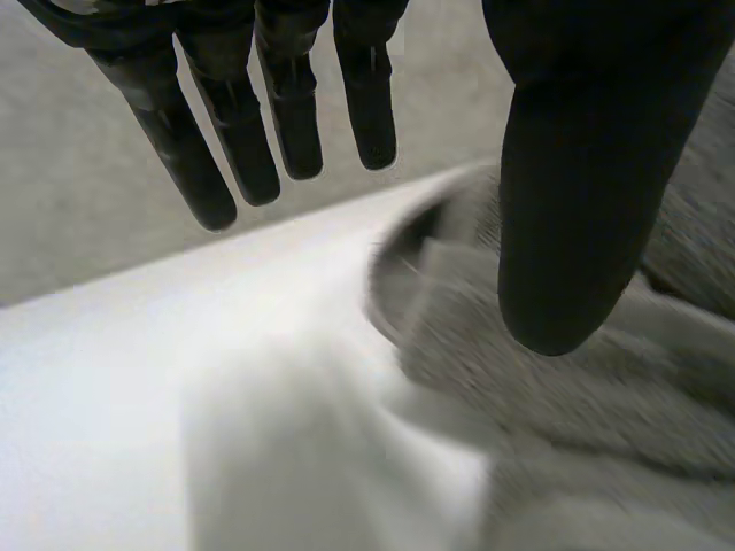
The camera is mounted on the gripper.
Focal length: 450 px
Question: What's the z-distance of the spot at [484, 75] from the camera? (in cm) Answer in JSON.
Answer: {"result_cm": 73.8}

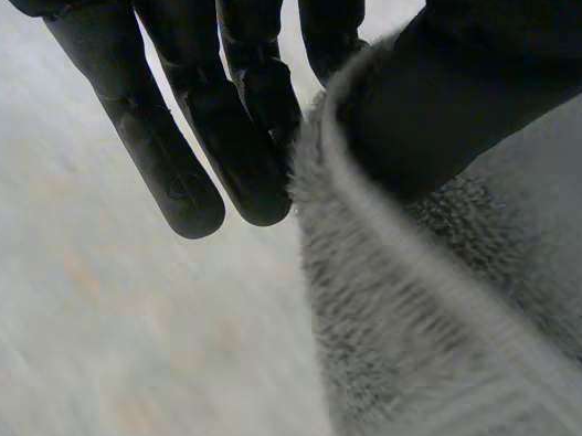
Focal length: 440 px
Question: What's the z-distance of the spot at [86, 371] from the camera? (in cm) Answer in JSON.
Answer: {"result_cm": 54.8}

